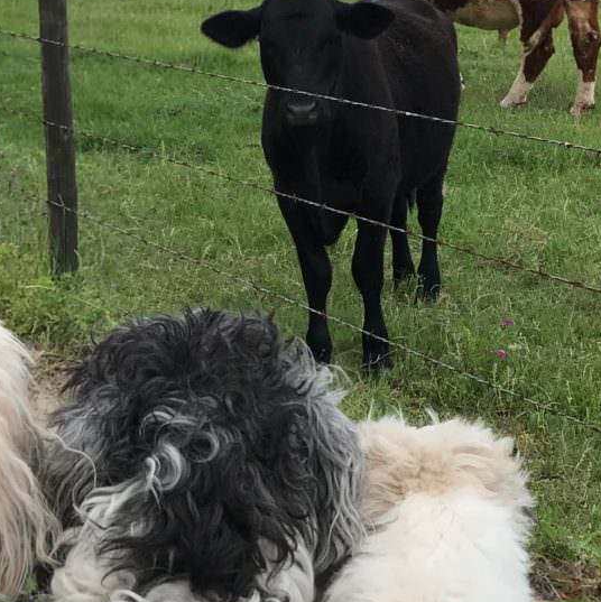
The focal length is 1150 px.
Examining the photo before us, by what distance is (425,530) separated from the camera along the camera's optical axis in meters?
2.40

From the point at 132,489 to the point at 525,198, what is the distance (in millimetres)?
5298

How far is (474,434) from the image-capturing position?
107 inches

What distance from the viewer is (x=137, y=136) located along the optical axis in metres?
8.68

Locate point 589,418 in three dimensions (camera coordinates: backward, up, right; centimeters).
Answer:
(-441, -43, 107)

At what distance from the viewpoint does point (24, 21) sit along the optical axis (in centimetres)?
1399

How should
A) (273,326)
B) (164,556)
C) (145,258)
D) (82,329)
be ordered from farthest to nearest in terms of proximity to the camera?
(145,258), (82,329), (273,326), (164,556)

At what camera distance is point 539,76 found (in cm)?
1085

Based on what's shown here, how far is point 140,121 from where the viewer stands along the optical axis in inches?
357

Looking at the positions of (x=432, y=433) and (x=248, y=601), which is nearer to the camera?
(x=248, y=601)

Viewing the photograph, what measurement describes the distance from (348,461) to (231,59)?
9257 millimetres

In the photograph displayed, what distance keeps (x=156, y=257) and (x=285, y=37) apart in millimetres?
1573

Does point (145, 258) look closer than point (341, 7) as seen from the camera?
No

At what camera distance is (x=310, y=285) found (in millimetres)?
5150

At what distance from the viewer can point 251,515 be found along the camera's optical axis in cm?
215

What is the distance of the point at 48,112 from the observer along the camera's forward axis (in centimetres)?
484

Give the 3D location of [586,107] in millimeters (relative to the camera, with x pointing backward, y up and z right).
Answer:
(-9707, 1637, 2409)

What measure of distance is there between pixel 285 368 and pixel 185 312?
0.95 feet

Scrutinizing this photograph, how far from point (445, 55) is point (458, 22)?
583 cm

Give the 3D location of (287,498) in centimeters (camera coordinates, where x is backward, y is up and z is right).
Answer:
(-226, -38, -3)

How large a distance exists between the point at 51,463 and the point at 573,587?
5.31ft

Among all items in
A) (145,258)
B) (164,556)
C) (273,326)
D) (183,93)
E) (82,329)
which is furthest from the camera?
(183,93)
